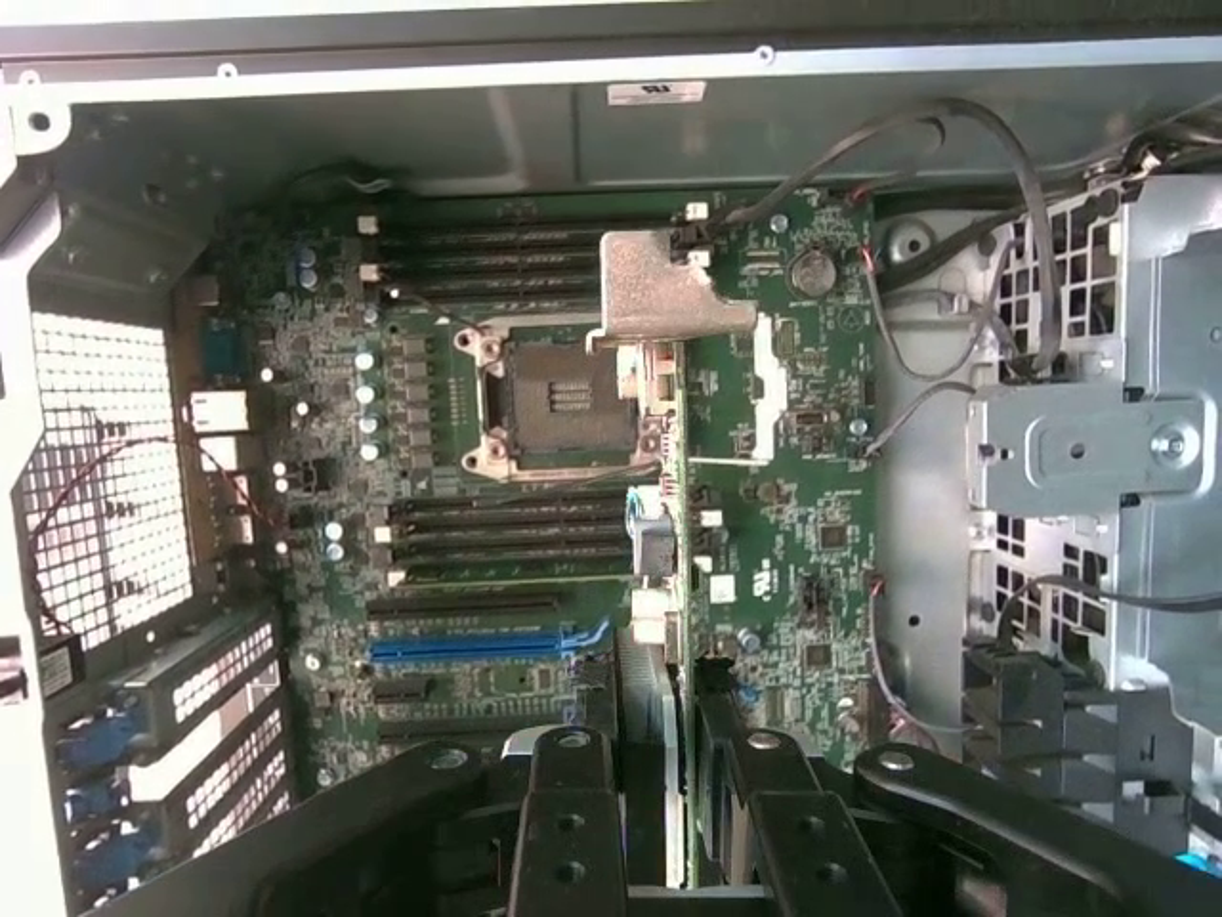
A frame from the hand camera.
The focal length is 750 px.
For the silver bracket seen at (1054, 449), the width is 0.048 metres.
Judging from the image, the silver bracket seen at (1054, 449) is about 0.088 metres long.
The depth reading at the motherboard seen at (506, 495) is 0.351 metres.
